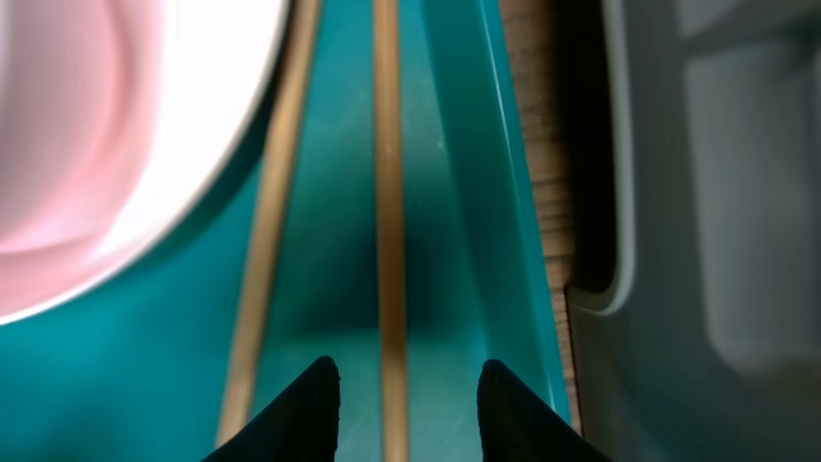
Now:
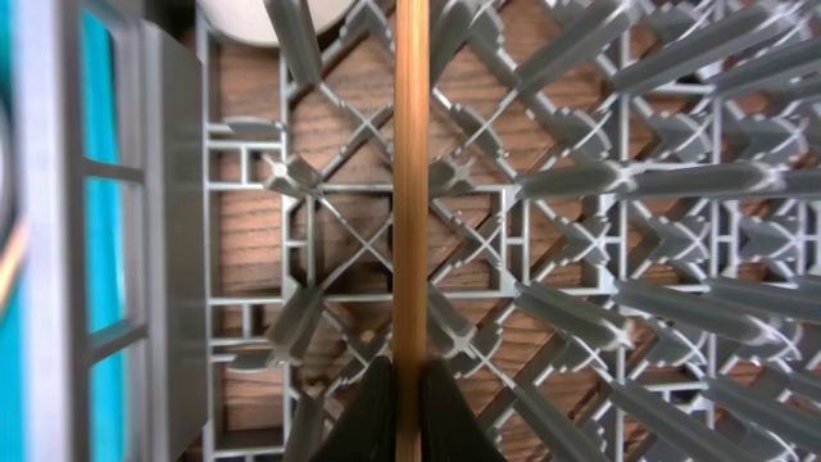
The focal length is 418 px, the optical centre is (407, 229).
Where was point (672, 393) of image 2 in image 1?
out of view
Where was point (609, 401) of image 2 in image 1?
out of view
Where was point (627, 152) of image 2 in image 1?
out of view
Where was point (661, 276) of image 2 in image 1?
out of view
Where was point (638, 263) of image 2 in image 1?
out of view
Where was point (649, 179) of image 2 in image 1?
out of view
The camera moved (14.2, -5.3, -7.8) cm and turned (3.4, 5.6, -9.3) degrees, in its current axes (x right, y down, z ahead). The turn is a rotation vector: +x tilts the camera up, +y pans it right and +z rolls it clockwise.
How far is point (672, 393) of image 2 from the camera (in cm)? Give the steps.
Same point in image 1: out of view, so can't triangulate
Depth by eye ≈ 22.5 cm
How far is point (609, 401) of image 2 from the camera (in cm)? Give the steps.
Same point in image 1: out of view, so can't triangulate
Depth by eye ≈ 21.5 cm
